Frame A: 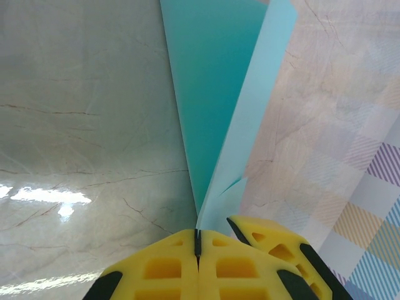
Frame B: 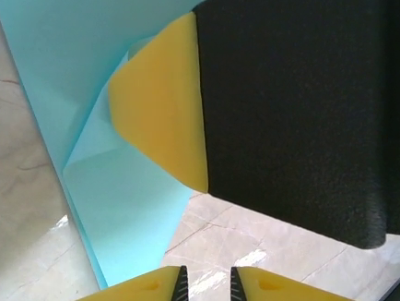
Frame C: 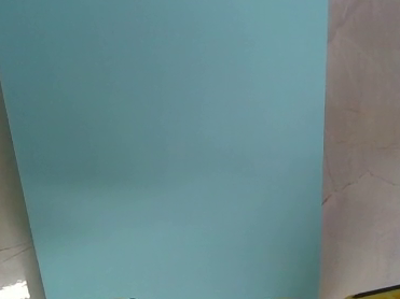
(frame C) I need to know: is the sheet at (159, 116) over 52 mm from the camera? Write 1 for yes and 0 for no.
1

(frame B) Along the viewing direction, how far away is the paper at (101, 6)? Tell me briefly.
About 99 mm from the camera.

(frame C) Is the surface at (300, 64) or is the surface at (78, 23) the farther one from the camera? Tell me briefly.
the surface at (300, 64)

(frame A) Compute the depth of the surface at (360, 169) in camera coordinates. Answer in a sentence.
That's 518 mm.

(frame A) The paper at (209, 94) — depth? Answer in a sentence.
It's about 130 mm away.

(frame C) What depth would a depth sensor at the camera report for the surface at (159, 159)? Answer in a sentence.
It's about 125 mm away.

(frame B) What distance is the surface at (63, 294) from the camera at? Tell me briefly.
Roughly 111 mm from the viewpoint.

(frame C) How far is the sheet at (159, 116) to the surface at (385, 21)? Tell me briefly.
Around 166 mm, point to point.

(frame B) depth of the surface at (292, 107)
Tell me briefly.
Roughly 63 mm from the viewpoint.

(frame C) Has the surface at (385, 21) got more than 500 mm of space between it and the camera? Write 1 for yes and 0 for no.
0

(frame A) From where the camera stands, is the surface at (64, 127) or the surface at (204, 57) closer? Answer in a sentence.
The closer one is the surface at (64, 127).

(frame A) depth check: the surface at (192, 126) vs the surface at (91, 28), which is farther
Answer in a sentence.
The surface at (192, 126) is further away.

